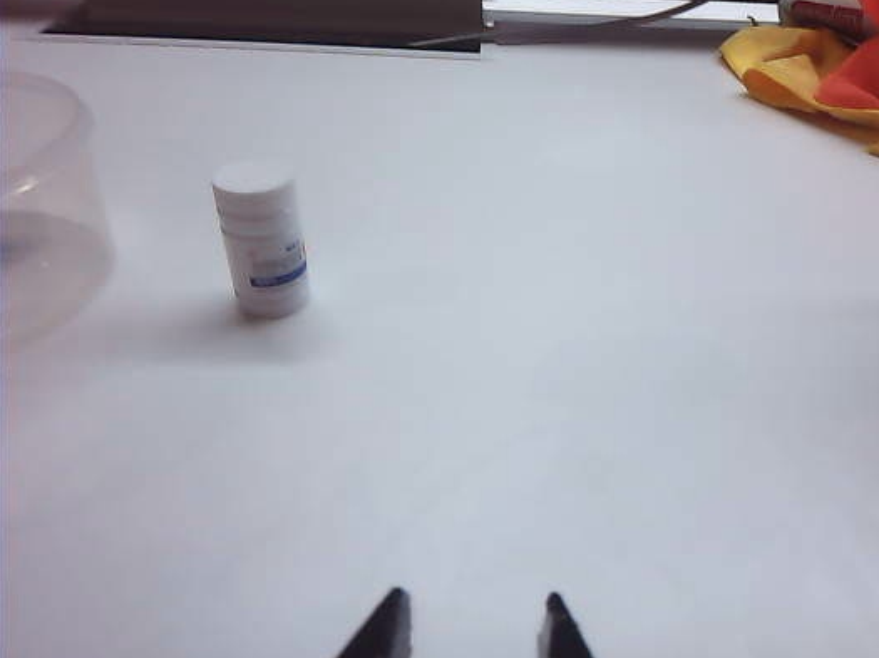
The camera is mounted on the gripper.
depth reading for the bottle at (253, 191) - 30.7 centimetres.
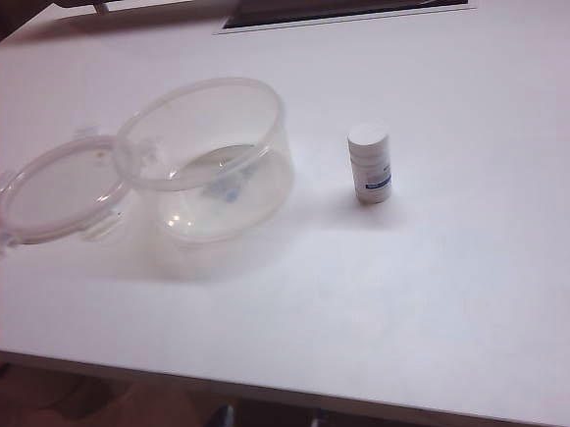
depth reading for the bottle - 34.9 centimetres.
